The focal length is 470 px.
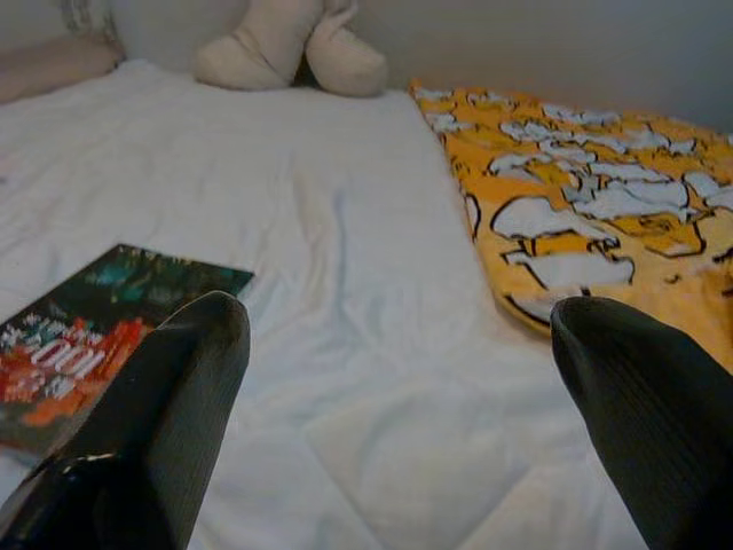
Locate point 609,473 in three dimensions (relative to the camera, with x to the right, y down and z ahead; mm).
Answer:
(44, 36, 83)

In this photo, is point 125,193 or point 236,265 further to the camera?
point 125,193

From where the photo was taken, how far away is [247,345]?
0.350 feet

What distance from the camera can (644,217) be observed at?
60.5 cm

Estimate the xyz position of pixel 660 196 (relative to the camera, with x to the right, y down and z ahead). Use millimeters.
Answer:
(433, -110, 681)

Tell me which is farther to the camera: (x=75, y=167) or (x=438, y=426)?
(x=75, y=167)

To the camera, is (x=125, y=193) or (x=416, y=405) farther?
(x=125, y=193)

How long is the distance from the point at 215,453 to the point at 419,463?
23.0 centimetres

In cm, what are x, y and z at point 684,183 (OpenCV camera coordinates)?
(50.6, -13.9, 73.6)

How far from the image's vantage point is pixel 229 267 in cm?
42.7

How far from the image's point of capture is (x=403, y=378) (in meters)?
0.334

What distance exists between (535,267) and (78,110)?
851 mm

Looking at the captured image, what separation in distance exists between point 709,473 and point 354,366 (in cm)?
28.9

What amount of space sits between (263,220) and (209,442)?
47.3 centimetres

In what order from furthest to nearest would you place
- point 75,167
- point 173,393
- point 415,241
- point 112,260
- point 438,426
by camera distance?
point 75,167, point 415,241, point 112,260, point 438,426, point 173,393

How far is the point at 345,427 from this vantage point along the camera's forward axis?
0.979 ft

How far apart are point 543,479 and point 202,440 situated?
0.274 meters

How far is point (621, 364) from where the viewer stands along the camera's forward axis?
0.245 ft

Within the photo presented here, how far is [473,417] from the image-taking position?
31.3cm

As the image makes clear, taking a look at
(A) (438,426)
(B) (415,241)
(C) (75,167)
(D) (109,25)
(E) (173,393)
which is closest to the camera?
(E) (173,393)

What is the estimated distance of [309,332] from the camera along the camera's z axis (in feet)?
1.208

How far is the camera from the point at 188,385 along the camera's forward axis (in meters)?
0.068

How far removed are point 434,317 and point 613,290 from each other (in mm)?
146
